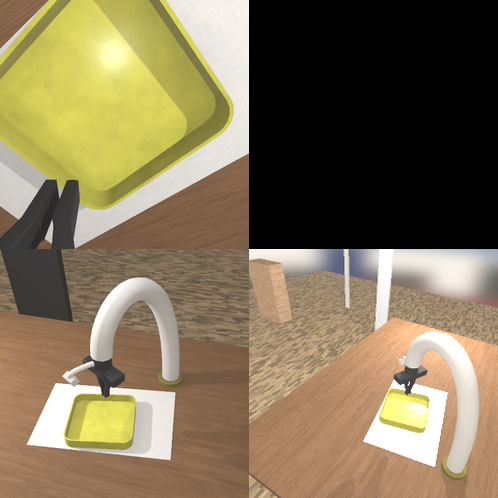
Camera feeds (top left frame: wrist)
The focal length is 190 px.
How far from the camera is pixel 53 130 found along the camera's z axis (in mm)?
237

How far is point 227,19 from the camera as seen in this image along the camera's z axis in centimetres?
20.0

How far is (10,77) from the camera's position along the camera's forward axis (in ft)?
0.686

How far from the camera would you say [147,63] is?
0.210m

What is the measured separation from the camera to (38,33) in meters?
0.188

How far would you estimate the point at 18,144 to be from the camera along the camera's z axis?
0.218 meters

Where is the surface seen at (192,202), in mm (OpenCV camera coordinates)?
(103, 120, 301)

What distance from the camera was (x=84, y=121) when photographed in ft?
0.770

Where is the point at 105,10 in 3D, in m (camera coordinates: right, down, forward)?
(-0.019, -0.112, 0.188)

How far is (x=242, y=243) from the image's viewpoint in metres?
0.344

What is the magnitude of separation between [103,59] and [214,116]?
5.72 inches

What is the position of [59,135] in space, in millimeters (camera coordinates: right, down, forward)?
(-83, 13, 240)

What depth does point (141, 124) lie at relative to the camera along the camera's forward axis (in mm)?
239
